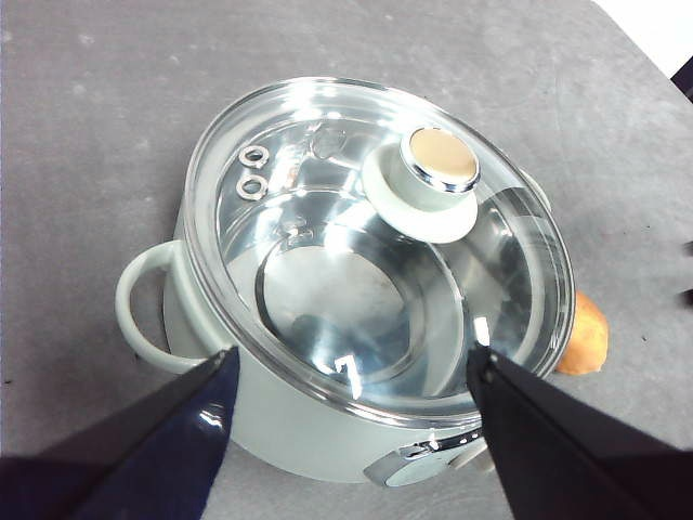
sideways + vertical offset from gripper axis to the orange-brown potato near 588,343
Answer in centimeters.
It's 19.6 cm right and 13.9 cm down.

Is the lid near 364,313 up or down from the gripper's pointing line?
Move the gripper down.

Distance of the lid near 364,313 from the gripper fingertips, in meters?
That's about 0.260 m.

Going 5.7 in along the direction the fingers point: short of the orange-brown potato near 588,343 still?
Yes

